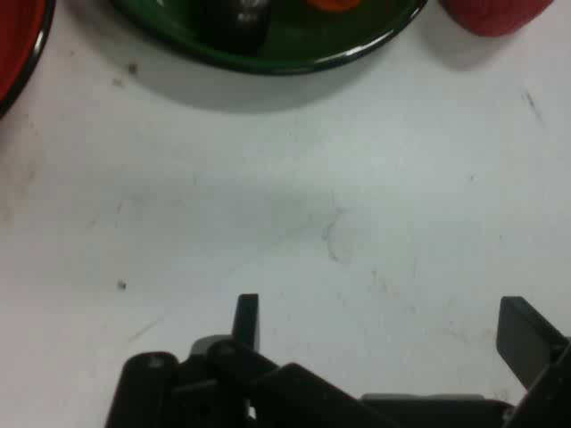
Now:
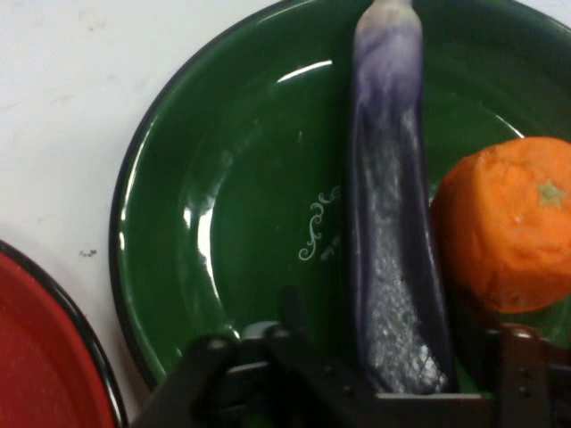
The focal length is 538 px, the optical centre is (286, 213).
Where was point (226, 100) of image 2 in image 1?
out of view
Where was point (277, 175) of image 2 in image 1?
out of view
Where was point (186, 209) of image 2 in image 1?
out of view
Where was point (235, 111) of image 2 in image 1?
out of view
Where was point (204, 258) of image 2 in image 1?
out of view
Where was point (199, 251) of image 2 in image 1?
out of view
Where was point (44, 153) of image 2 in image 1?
out of view
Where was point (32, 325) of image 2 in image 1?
out of view
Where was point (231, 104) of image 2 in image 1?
out of view
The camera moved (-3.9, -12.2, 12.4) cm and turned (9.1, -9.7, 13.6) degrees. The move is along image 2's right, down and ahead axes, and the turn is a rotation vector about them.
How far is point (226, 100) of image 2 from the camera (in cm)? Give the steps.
Match in image 1: out of view, so can't triangulate
Estimated depth: about 24.9 cm
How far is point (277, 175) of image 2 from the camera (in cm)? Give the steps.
Match in image 1: out of view, so can't triangulate
Estimated depth: about 24.6 cm
